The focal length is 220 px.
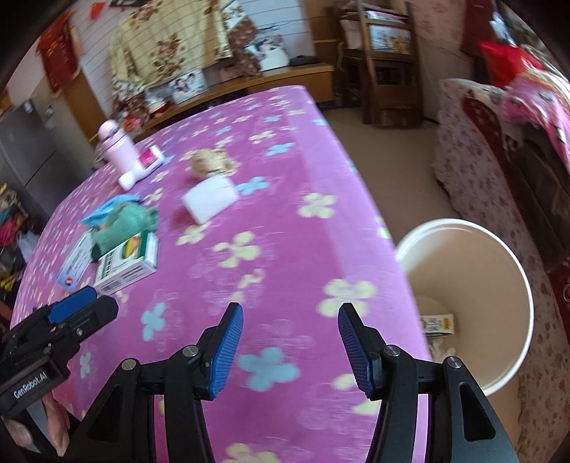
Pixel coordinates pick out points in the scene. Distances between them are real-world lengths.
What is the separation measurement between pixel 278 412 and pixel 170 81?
1.805m

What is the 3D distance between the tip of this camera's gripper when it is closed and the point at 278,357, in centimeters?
4.6

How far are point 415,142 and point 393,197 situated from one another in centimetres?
55.5

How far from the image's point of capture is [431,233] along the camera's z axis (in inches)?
10.99

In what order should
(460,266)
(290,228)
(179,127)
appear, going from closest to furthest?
(290,228), (460,266), (179,127)

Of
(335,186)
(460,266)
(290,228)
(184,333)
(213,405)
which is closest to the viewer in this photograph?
(213,405)

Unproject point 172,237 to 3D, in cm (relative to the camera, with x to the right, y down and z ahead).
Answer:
(-14.5, -2.0, 25.1)

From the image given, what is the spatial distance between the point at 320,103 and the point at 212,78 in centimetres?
84.6

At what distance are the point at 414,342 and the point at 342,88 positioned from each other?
174.0cm

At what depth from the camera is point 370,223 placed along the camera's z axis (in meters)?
0.202

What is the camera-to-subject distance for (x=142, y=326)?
18.6 centimetres

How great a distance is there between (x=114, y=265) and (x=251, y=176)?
217 millimetres

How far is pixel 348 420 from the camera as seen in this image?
11.3 cm

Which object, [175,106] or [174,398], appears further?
[175,106]

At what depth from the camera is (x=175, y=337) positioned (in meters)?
0.173

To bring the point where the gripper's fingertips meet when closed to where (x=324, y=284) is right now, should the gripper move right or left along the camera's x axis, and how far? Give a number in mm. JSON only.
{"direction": "right", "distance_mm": 29}

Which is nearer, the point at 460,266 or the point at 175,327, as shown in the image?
the point at 175,327

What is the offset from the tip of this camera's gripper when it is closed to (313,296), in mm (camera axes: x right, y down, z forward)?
(20, -1, 43)

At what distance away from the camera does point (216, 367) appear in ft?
0.236

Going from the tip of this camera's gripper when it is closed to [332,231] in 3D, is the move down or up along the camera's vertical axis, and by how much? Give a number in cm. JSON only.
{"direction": "up", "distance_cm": 5.6}

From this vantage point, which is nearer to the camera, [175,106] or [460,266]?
[460,266]

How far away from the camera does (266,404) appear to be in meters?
0.131

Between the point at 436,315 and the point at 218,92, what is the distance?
151.7cm

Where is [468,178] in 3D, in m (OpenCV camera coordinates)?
(0.618, -0.252, 0.528)

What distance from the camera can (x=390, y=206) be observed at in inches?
30.27

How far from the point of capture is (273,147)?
32.1 cm

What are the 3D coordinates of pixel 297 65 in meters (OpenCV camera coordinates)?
(0.071, -1.270, 1.087)
